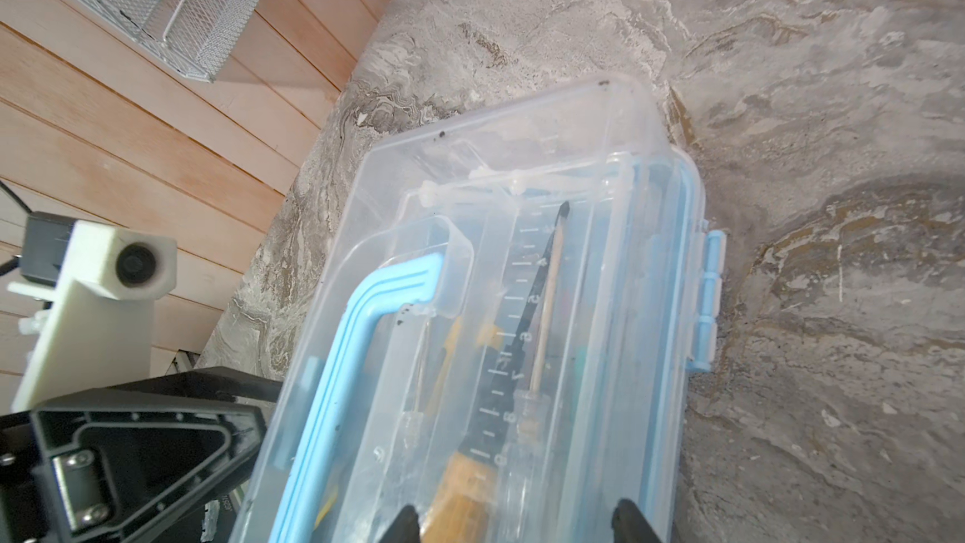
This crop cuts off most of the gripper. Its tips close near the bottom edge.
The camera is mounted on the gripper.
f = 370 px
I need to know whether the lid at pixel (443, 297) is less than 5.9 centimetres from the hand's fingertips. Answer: No
